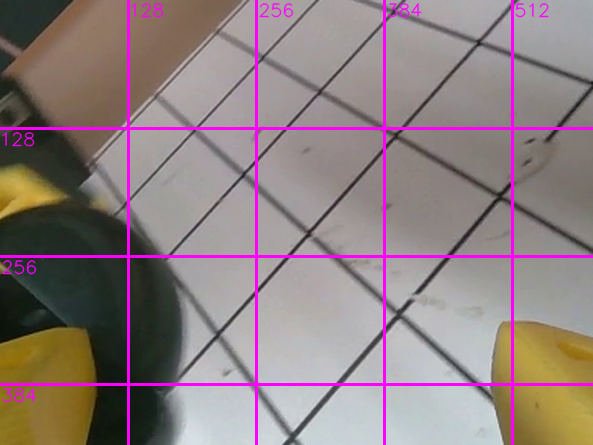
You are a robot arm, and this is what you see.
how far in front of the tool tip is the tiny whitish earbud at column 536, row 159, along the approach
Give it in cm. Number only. 27.8
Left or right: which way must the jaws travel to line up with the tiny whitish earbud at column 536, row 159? right
